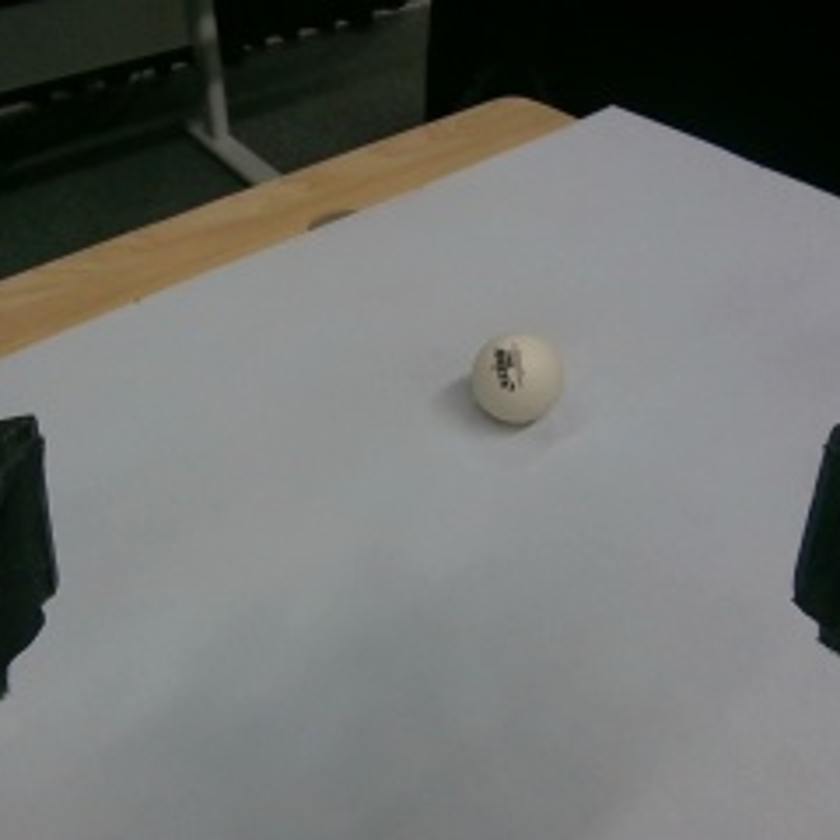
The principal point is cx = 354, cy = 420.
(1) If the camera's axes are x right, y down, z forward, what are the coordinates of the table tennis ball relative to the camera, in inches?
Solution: (2.7, -0.9, 12.6)
